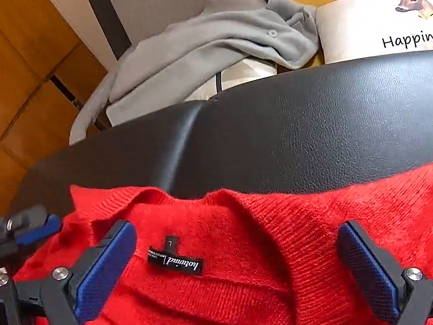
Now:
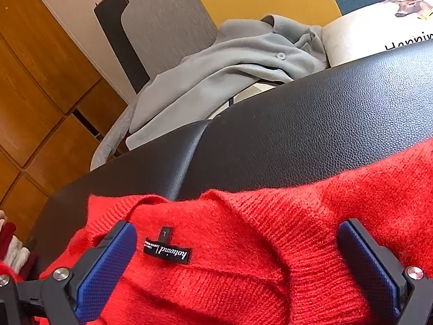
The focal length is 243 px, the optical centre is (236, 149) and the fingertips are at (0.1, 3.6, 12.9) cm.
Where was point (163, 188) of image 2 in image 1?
[156, 174]
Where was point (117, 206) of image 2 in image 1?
[111, 199]
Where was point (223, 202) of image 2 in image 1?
[234, 203]
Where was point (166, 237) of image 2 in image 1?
[173, 247]
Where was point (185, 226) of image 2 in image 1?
[194, 235]
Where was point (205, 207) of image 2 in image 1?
[215, 214]
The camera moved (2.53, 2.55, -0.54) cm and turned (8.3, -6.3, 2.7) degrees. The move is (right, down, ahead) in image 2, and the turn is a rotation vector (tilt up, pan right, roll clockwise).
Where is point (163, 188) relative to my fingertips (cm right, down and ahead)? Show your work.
Match in image 1: (156, 174)
Lens distortion: small
Without the rotation = (156, 174) rotated by (-8.3, 6.3, -2.7) degrees = (185, 212)
Parallax in y = 212 - 188 = 24 px
Pixels from centre = 212 - 149 = 63 px
Depth = (focal length × move down - pixels from centre × move ahead) / parallax = (243 × 2.55 - 63 × (-0.54)) / 24 = (619.65 - (-34.02)) / 24 = 653.67 / 24 = 27.2 cm
Right of the camera ≈ -8.5 cm
Down from the camera ≈ 4.5 cm
Offset = (right, down, depth) - fingertips = (-8.5, 4.5, 27.2) - (0.1, 3.6, 12.9) = (-8.6, 0.9, 14.3) cm
Is that point where the fingertips would close? no
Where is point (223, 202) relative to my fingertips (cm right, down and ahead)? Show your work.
Match in image 1: (234, 203)
Lens distortion: small
Without the rotation = (234, 203) rotated by (-8.3, 6.3, -2.7) degrees = (265, 241)
Parallax in x = 265 - 223 = 42 px
Pixels from centre = 265 - 236 = 29 px
Depth = (focal length × move right - pixels from centre × move ahead) / parallax = (243 × 2.53 - 29 × (-0.54)) / 42 = (614.79 - (-15.66)) / 42 = 630.45 / 42 = 15.0 cm
Right of the camera = (x - centre x) × depth / focal length = (223 - 236) × 15.0 / 243 = -0.8 cm
Down from the camera = (y - centre y) × depth / focal length = (202 - 149) × 15.0 / 243 = 3.3 cm
Offset = (right, down, depth) - fingertips = (-0.8, 3.3, 15.0) - (0.1, 3.6, 12.9) = (-0.9, -0.3, 2.1) cm
Is that point where the fingertips would close? no
